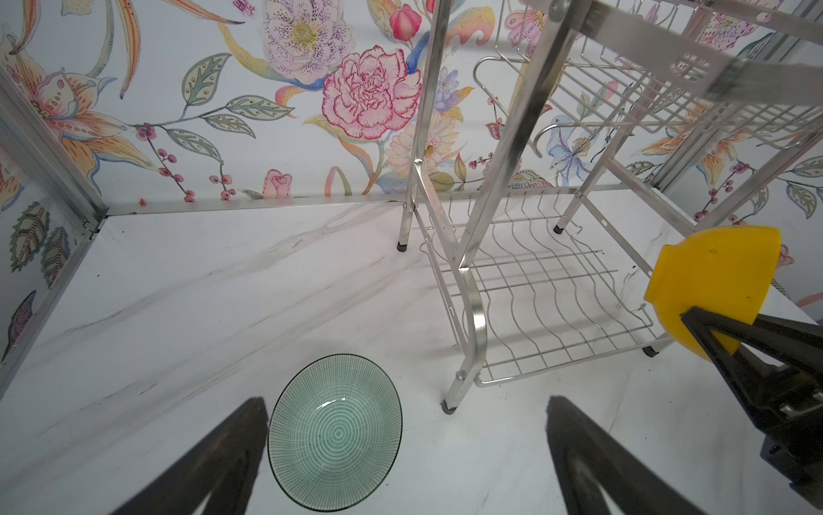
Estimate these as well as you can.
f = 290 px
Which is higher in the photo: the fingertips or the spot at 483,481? the fingertips
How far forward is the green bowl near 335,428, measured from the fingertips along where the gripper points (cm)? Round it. 12
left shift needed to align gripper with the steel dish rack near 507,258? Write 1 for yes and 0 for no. 0
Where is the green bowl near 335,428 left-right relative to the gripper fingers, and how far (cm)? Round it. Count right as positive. -7
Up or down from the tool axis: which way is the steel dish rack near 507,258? down
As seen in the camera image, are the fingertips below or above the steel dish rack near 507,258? below
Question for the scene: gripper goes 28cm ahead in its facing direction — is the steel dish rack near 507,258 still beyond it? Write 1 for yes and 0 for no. 1
